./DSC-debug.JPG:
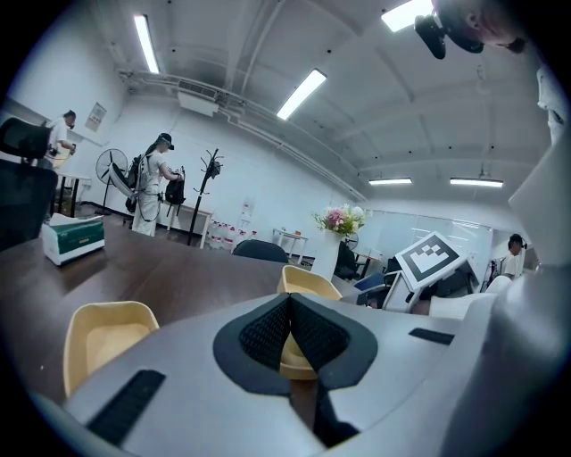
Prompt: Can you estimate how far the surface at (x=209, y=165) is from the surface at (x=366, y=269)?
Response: Approx. 4.48 m.

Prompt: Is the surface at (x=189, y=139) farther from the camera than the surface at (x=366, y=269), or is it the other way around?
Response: The surface at (x=366, y=269).

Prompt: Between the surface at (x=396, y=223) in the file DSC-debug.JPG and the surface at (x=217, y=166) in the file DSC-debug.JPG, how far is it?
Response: Approx. 4.89 m.

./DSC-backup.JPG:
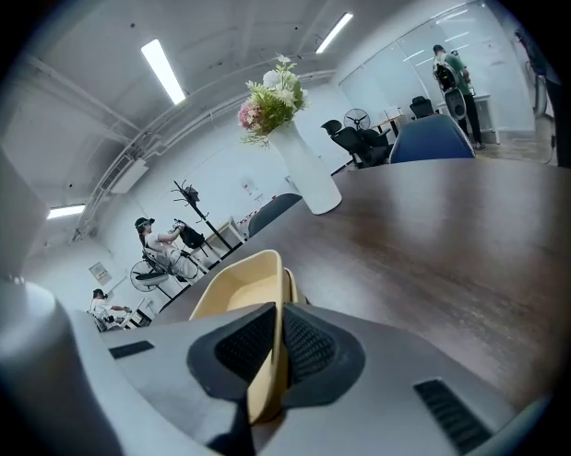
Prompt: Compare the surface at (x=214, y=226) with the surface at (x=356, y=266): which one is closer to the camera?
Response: The surface at (x=356, y=266).

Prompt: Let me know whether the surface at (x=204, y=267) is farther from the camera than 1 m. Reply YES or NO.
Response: YES.

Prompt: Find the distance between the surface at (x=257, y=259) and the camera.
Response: Approx. 0.16 m.

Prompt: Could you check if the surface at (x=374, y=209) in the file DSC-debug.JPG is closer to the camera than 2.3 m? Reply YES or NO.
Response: NO.

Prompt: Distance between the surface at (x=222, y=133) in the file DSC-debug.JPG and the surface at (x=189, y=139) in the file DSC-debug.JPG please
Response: Approx. 0.77 m.

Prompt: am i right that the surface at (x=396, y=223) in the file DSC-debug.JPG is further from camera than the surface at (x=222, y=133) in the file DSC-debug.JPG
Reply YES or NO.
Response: YES.

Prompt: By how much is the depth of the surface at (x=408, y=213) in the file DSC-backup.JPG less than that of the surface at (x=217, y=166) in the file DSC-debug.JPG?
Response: 1.60 m.

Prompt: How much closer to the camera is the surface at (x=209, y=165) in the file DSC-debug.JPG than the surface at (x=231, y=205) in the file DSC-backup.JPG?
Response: 1.23 m.

